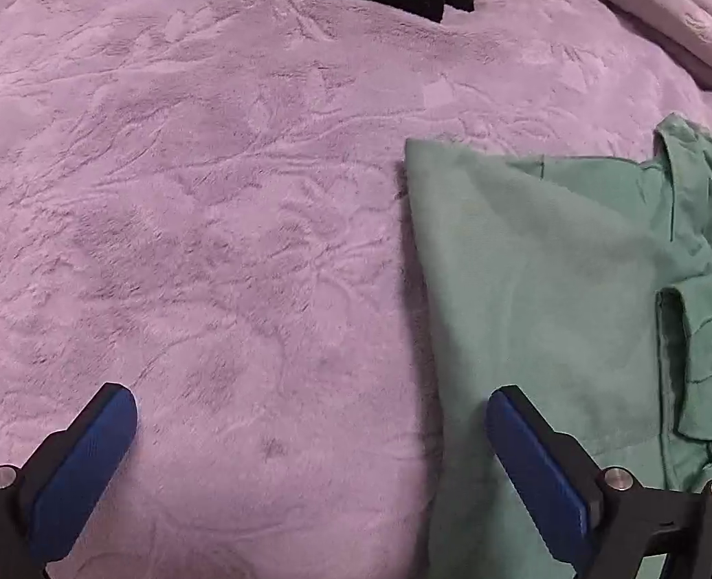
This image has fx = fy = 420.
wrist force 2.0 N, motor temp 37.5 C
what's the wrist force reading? 2.0 N
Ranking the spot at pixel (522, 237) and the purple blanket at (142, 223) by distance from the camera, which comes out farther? spot at pixel (522, 237)
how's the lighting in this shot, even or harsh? fairly even, with soft shadows
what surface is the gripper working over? a fuzzy pinkish-purple blanket
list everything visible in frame green garment, pinkish-purple blanket, two blue-padded gripper fingers, black item at top edge
